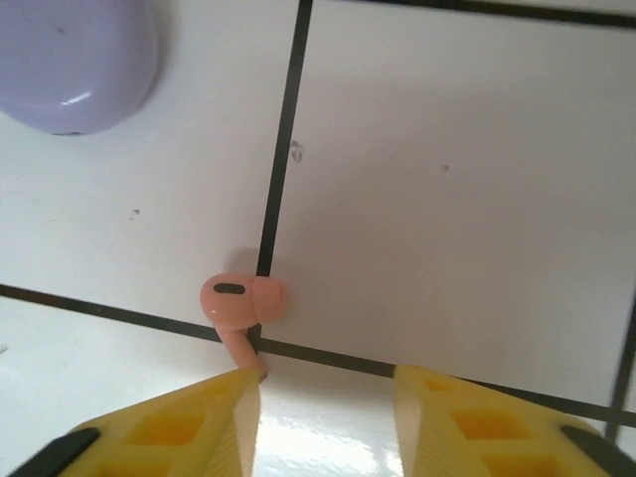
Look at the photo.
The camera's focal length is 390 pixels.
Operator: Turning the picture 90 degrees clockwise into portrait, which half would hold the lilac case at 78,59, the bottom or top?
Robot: top
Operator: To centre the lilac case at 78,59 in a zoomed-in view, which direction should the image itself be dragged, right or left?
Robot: right
